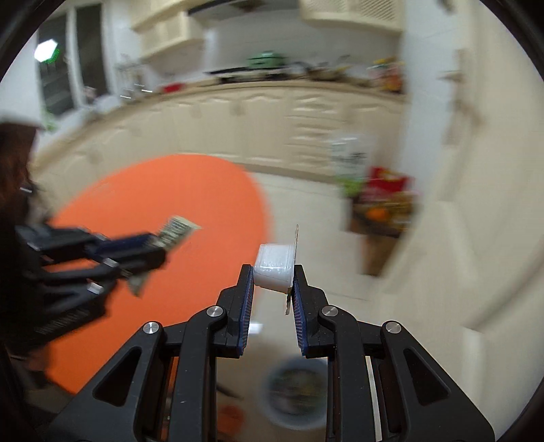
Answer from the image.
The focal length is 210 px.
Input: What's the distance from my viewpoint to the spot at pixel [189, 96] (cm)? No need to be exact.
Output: 154 centimeters, roughly.
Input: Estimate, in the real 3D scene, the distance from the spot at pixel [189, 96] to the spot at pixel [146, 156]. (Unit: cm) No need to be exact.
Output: They're about 69 centimeters apart.
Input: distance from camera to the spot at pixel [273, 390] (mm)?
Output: Close to 560 millimeters.
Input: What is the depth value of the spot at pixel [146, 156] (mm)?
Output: Depth: 1671 millimeters.
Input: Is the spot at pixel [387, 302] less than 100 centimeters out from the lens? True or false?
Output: True
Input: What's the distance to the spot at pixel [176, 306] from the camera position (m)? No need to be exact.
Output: Around 0.20 meters.
